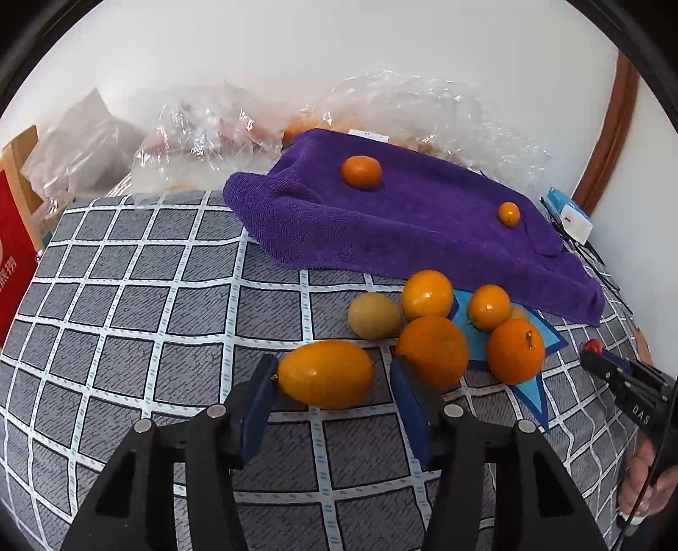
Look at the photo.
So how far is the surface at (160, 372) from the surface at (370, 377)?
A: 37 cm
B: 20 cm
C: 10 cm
C

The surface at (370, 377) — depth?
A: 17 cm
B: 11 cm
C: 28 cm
B

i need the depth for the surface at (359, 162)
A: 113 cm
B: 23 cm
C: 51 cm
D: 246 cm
B

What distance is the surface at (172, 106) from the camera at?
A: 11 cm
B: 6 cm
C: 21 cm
C

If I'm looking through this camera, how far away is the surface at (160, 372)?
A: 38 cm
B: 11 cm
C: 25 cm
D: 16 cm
B

